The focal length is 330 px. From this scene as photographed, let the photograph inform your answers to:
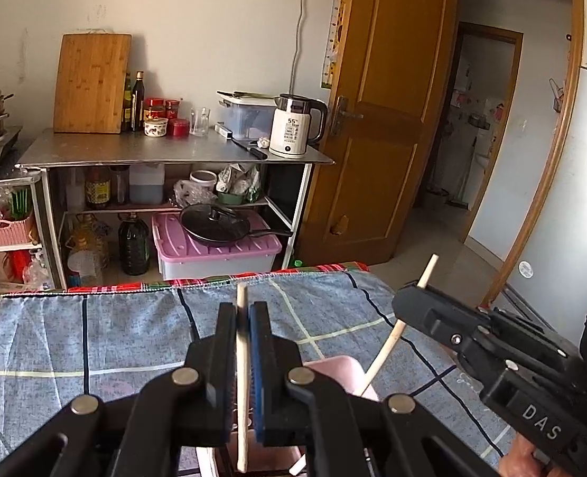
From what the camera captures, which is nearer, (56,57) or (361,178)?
(56,57)

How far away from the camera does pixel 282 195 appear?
62.27 inches

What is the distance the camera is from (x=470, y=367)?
0.394ft

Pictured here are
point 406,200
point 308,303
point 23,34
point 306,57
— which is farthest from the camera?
point 406,200

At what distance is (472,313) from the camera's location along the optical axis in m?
0.143

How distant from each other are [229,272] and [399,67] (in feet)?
4.163

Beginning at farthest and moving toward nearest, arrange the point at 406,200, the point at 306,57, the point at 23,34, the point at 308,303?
1. the point at 406,200
2. the point at 306,57
3. the point at 23,34
4. the point at 308,303

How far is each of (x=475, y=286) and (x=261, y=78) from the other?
2047 millimetres

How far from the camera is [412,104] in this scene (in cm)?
154.7

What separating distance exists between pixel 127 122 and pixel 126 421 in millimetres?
1428

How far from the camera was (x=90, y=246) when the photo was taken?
48.39 inches

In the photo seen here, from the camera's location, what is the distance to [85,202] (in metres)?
1.201

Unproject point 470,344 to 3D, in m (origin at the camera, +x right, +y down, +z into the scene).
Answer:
(0.082, 0.047, 0.126)

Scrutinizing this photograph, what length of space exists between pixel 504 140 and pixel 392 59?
65.63 inches

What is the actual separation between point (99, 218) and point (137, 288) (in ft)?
3.474

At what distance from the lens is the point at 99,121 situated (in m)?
1.114

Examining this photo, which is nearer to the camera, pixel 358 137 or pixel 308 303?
pixel 308 303

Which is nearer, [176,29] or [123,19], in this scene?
[123,19]

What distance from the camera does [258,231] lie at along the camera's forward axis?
1333 mm

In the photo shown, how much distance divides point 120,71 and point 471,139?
3.835 meters

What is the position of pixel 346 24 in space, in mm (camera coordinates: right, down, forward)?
(260, -893, 1153)

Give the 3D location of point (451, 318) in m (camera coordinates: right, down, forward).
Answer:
(0.077, 0.038, 0.140)

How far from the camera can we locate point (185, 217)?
4.266 ft
